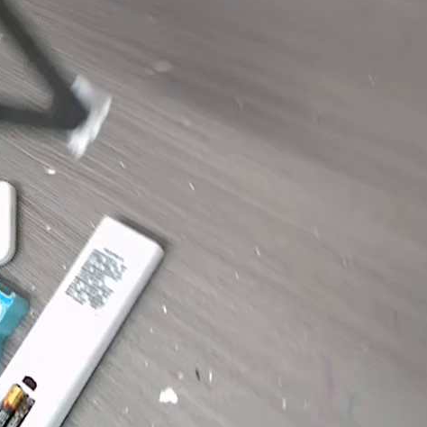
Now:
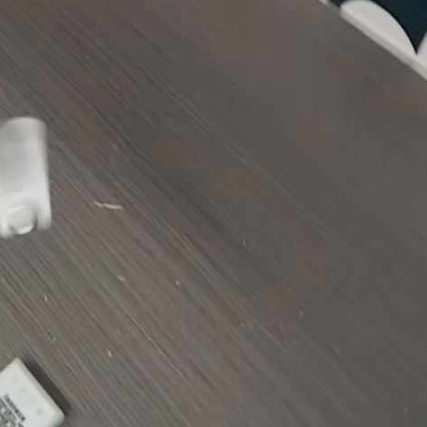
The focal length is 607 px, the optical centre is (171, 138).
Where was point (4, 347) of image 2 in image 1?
[97, 215]
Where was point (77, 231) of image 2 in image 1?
[136, 99]
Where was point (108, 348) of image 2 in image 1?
[189, 182]
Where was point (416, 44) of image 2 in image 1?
out of view
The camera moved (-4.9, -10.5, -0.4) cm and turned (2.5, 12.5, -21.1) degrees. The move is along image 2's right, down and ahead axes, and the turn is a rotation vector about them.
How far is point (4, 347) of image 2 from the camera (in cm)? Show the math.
In image 1: (97, 215)
Lens distortion: small, but non-square pixels can throw off triangulation
Depth by eye ≈ 42.2 cm
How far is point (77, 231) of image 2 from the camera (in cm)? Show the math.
In image 1: (136, 99)
Lens distortion: small, but non-square pixels can throw off triangulation
Depth by eye ≈ 47.9 cm
